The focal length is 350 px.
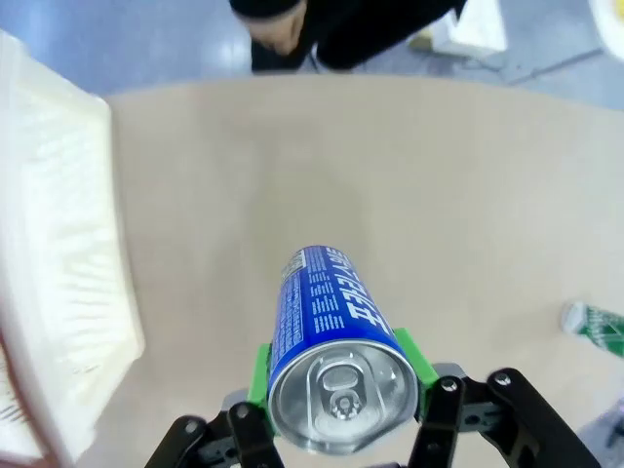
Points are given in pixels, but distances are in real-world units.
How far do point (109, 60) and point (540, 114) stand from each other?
1.24 meters

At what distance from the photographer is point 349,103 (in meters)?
0.33

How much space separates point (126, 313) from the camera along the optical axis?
0.30 m

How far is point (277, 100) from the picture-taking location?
31.5 cm

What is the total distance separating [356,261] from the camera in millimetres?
352

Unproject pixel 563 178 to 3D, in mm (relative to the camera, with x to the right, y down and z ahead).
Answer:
(336, -82, 387)

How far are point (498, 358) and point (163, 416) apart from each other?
42.4 cm

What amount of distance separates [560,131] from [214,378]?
527 mm

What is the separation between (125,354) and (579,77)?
81.06 inches

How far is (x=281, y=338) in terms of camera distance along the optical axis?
0.444 feet

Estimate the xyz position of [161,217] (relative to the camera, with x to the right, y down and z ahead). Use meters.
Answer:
(-0.144, -0.021, 0.313)

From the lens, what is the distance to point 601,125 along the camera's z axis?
39.3 cm

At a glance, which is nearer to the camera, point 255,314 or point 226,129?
point 226,129

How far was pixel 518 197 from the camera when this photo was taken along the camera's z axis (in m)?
0.38

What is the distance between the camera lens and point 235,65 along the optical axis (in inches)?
40.78

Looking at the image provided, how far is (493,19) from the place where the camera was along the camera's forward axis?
3.213 feet

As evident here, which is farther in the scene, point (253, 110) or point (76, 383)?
point (253, 110)

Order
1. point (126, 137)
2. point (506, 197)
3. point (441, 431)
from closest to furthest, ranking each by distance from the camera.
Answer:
point (441, 431) → point (126, 137) → point (506, 197)

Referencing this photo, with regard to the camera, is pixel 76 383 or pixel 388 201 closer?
pixel 76 383

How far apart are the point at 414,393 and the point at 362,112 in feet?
0.92

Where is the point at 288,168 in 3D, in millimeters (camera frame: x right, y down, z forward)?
(-24, -67, 326)

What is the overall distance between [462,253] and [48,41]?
1.52 meters

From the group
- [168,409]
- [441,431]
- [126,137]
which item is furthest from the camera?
[168,409]
